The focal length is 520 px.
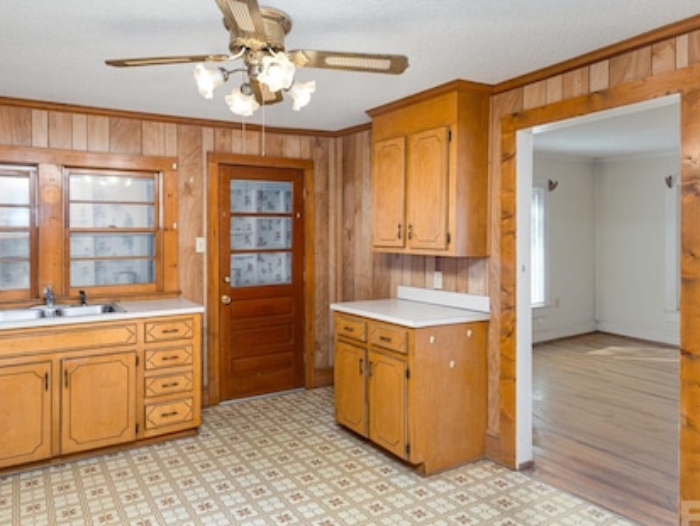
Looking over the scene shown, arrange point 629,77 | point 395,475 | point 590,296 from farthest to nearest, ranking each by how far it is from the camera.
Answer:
point 590,296 > point 395,475 > point 629,77

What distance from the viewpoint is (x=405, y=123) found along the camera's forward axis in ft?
11.9

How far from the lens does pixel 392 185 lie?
375 centimetres

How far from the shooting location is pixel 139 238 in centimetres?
403

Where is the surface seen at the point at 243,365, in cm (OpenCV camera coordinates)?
(-94, 88, 447)

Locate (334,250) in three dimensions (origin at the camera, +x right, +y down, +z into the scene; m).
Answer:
(-0.16, -0.13, 4.90)

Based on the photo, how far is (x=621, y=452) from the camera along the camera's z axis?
3575mm

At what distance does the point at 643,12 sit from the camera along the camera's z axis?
2284 millimetres

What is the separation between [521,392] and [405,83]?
2.05m

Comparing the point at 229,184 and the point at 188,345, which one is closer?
the point at 188,345

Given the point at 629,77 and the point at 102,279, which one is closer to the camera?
the point at 629,77

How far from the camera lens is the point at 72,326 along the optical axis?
3116 mm

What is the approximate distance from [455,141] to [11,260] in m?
3.16

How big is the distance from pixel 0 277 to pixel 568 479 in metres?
3.93

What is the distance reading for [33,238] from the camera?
357 cm

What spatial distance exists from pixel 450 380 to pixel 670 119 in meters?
3.35

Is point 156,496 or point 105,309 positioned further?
point 105,309

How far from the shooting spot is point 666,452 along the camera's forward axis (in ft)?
11.7

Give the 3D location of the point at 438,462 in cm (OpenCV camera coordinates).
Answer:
(52, 120, 323)

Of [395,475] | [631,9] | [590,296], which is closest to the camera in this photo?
[631,9]

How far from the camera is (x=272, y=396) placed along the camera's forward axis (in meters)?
4.58

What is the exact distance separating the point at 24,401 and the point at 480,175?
3.11 m

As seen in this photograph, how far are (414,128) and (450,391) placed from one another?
175 centimetres
